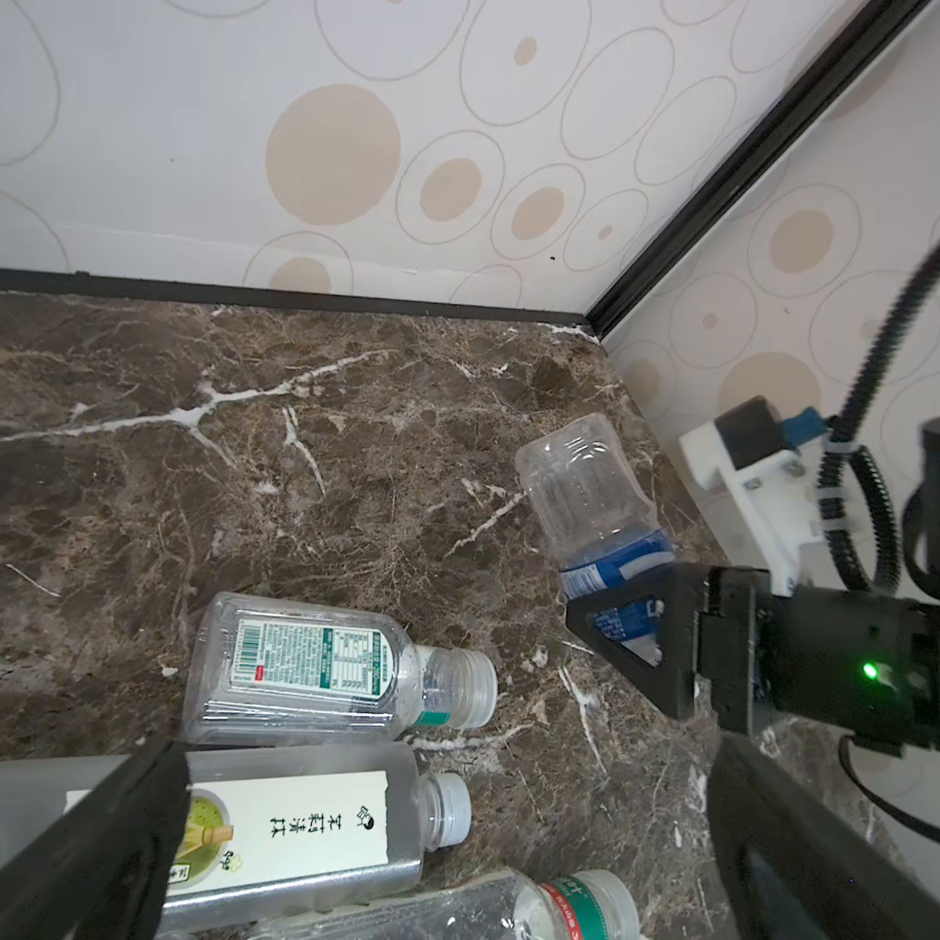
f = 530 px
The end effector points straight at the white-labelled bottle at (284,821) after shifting 6.3 centimeters left and 12.8 centimeters down.
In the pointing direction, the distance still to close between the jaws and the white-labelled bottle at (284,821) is 7.1 centimeters.
